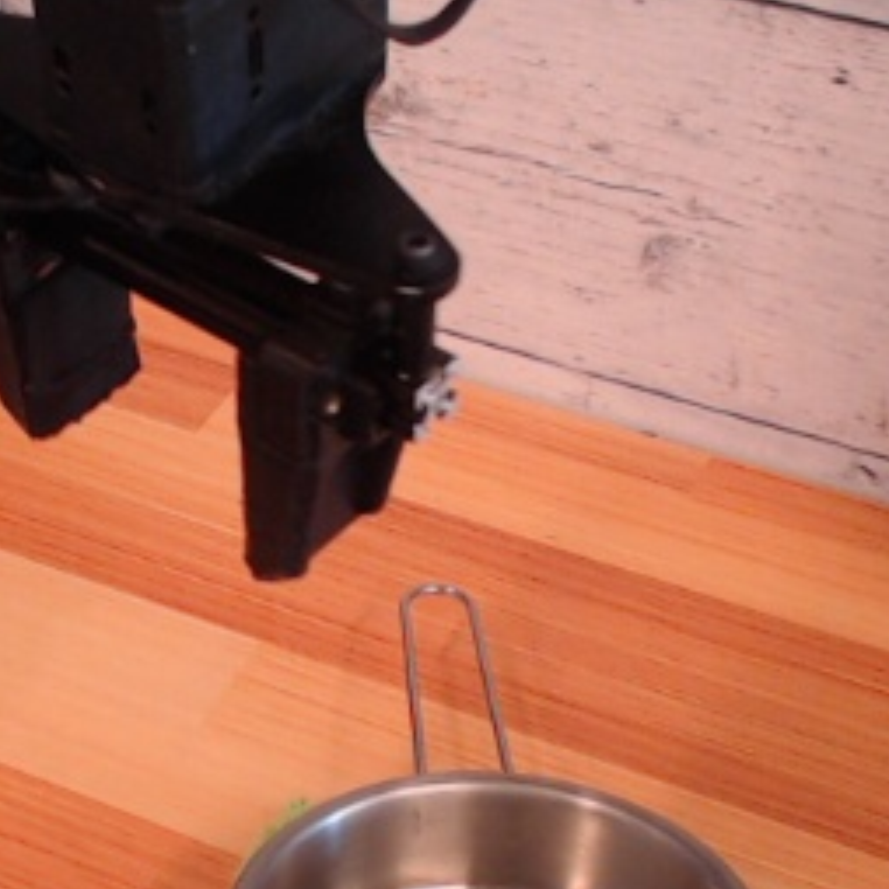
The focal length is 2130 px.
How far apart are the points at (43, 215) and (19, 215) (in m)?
0.004
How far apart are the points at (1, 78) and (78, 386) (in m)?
0.06
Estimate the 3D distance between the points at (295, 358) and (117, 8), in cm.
5.2
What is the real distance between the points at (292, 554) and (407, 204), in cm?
5.9
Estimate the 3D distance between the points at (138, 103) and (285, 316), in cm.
3.8
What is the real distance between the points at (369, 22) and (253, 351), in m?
0.05
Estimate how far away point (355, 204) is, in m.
0.29
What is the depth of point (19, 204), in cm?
32.9
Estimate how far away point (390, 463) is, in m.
0.33
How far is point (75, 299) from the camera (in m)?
0.35
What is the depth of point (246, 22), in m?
0.28
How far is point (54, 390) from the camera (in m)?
0.36
